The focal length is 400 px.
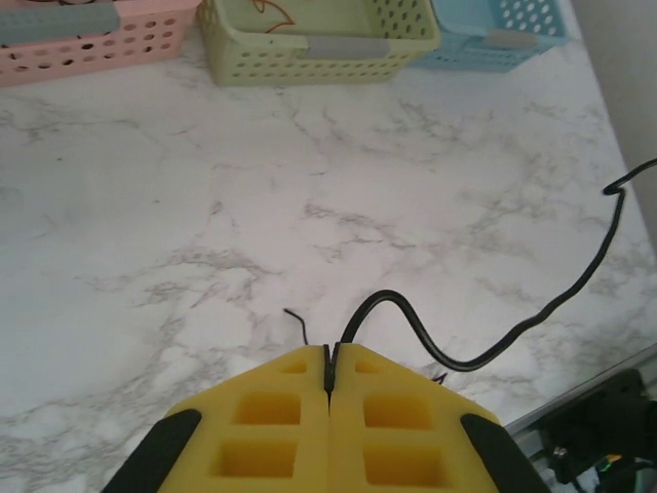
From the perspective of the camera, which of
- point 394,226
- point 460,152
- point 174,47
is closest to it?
point 174,47

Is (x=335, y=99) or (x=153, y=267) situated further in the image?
(x=335, y=99)

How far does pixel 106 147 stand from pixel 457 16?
0.458 metres

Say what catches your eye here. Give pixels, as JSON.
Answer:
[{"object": "stretched black cable", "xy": [493, 348]}]

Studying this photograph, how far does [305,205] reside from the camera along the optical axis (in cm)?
37.5

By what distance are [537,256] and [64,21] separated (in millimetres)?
515

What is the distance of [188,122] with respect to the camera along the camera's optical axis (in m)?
0.343

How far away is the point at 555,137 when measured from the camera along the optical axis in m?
0.562

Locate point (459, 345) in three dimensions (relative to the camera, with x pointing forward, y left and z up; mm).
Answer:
(417, -139, -104)

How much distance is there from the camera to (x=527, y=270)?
483mm

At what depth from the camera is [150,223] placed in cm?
31.5

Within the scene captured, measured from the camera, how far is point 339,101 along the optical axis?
1.361 ft

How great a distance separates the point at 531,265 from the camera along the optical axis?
19.21 inches

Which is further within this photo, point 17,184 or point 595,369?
point 595,369

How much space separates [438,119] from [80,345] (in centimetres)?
42.2

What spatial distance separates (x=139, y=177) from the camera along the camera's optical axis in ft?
1.042

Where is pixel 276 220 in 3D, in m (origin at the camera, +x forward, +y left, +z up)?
(0.360, 0.045, 0.023)

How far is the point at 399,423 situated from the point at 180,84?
0.353 metres
